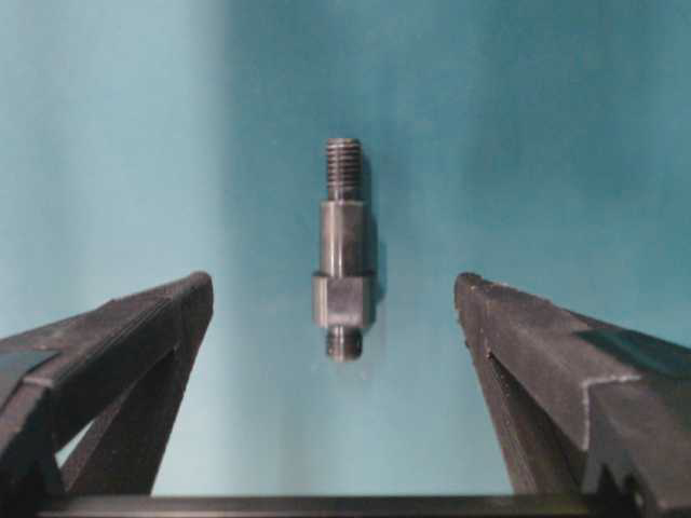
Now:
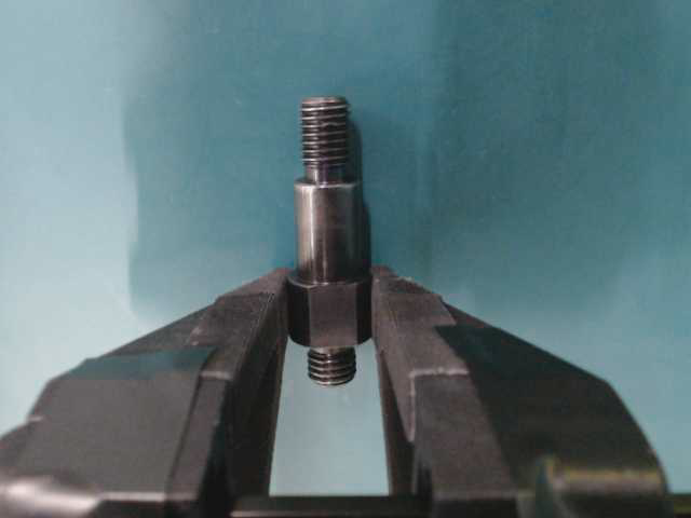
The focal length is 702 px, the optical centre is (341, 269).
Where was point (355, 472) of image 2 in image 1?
[364, 436]
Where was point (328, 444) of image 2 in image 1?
[341, 412]
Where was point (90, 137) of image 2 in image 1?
[154, 167]
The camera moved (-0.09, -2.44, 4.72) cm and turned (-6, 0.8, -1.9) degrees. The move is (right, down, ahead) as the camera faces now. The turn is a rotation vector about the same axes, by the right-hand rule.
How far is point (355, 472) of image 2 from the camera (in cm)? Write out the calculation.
Match in image 1: (364, 436)
Lens distortion: small
Corrected for the turn = (364, 436) rotated by (6, -0.8, 1.9) degrees = (350, 360)
Parallax in y = 360 - 472 = -112 px
Pixels from centre = 360 - 269 = 91 px
Depth = (focal length * move down - pixels from centre * move ahead) / parallax = (702 * (-2.44) - 91 * 4.72) / (-112) = (-1712.88 - 429.52) / (-112) = -2142.4 / (-112) = 19.1 cm
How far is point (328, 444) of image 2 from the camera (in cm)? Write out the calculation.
Match in image 1: (341, 412)
Lens distortion: small
Corrected for the turn = (341, 412) rotated by (6, -0.8, 1.9) degrees = (328, 337)
Parallax in y = 337 - 444 = -107 px
Pixels from centre = 337 - 269 = 68 px
Depth = (focal length * move down - pixels from centre * move ahead) / parallax = (702 * (-2.44) - 68 * 4.72) / (-107) = (-1712.88 - 320.96) / (-107) = -2033.84 / (-107) = 19.0 cm
